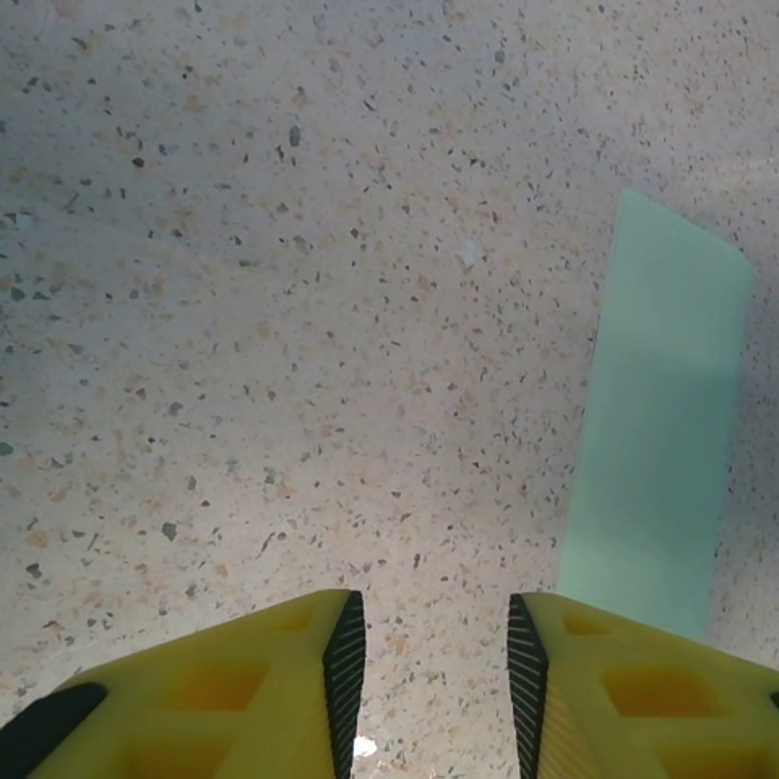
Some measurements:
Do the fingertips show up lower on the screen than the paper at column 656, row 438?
Yes.
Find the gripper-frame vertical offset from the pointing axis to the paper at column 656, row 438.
The gripper should go 64 mm down.
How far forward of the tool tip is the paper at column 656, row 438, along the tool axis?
156 mm from the fingertips.
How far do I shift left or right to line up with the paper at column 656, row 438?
Close to 90 mm right.
